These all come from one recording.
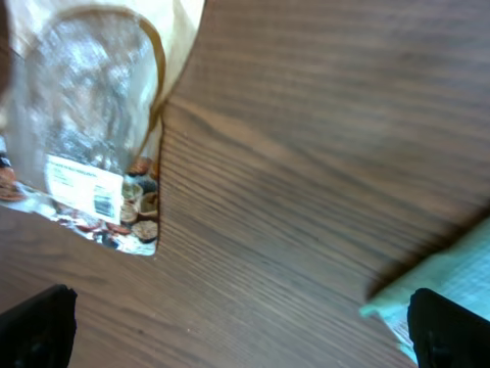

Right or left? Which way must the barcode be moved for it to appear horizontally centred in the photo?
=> right
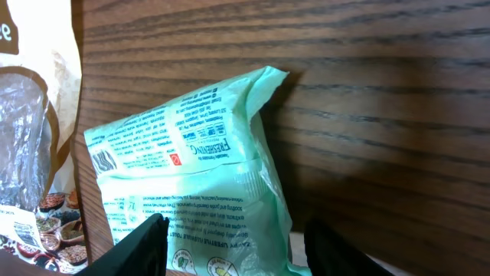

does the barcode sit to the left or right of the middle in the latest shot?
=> left
